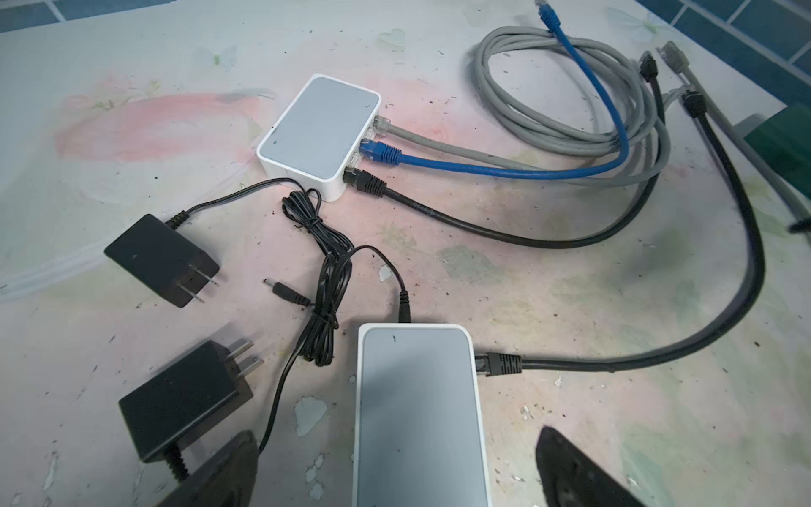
The lateral move that lines the hand up with the black Ethernet plug at [499, 364] is 7 cm to the right.
Measured along the approach axis, the fingertips are short of the black Ethernet plug at [499, 364] by 7 cm.
